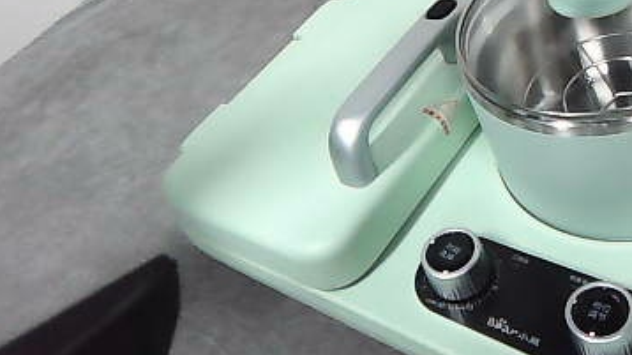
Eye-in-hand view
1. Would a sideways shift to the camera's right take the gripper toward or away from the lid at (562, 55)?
toward
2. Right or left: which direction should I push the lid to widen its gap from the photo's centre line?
right
